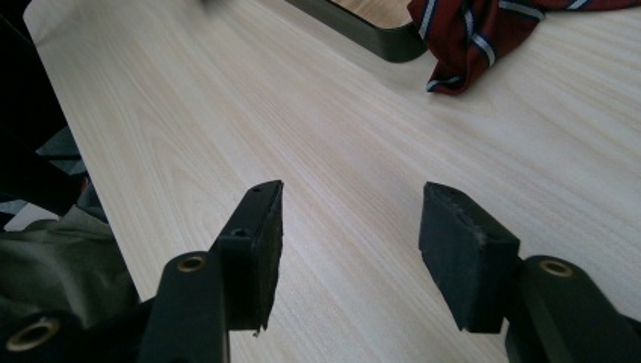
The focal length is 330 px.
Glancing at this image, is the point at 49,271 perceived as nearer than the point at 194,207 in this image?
No

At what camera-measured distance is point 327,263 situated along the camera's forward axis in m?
0.18

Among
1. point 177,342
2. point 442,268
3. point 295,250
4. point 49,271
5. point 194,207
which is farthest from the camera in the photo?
point 49,271

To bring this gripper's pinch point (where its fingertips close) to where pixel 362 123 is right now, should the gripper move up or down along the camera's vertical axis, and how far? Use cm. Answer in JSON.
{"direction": "up", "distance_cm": 4.3}

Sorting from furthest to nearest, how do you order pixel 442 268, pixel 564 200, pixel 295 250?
pixel 295 250, pixel 564 200, pixel 442 268

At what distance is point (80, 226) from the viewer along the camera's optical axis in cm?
34.6

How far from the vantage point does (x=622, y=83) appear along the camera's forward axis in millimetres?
160

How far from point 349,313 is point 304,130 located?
0.12 metres

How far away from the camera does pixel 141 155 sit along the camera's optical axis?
0.27m

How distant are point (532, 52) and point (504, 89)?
2.7cm

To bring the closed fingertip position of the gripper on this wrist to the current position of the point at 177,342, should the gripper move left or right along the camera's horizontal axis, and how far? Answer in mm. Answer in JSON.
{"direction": "left", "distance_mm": 30}

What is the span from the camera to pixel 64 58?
38.5 cm

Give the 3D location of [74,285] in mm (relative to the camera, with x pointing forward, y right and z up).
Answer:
(279, -210, -89)

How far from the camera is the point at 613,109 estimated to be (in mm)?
158

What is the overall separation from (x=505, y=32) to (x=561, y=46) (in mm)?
35

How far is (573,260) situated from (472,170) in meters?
0.06

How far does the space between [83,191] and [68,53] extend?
16.4 centimetres

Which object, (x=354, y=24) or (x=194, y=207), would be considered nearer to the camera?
(x=354, y=24)

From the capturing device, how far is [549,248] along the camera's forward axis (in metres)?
0.15

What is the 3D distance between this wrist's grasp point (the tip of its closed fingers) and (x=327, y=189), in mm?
87

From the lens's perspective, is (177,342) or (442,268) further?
(442,268)

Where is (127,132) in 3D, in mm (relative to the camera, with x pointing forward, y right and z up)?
(291, -171, 43)

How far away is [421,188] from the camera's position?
0.18m

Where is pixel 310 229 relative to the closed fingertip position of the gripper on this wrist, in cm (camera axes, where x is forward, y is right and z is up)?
(8.3, -1.4, -2.2)

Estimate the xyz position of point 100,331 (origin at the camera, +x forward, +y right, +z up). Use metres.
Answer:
(0.060, -0.041, -0.028)

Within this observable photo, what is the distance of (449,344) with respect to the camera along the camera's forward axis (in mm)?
151

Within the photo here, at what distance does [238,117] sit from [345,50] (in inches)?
3.62
